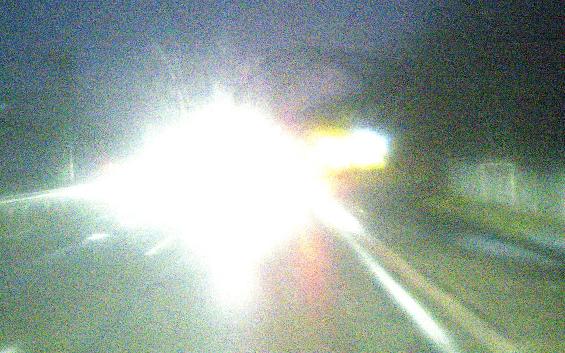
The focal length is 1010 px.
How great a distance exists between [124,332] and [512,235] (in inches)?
455

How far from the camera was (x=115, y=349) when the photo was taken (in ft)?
27.5

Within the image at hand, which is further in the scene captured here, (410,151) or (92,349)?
(410,151)

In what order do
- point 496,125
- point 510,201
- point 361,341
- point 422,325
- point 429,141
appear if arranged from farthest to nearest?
point 429,141 → point 496,125 → point 510,201 → point 422,325 → point 361,341

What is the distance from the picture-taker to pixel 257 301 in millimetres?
10950

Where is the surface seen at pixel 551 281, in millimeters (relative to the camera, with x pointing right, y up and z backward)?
(2893, -1154, -10751)

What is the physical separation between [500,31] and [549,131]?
14.9ft

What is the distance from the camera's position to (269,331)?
29.9ft

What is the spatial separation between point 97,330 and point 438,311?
335 cm

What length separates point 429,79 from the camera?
3366cm

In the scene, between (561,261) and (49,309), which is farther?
(561,261)

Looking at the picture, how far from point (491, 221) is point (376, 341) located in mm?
14085

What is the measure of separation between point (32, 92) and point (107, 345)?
34488mm

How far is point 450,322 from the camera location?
8.91 metres

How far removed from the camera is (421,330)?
9136 mm

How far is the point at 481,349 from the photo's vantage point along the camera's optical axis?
8154 mm

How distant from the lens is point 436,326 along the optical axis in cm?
905

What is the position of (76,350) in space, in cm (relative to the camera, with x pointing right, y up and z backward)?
(-171, -148, -845)

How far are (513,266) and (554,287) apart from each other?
7.74ft

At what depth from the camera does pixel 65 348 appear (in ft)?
27.8

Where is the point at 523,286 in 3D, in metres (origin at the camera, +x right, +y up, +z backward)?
(2.55, -1.19, -10.59)

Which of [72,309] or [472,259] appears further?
[472,259]

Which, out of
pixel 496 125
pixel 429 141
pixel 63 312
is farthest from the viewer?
pixel 429 141
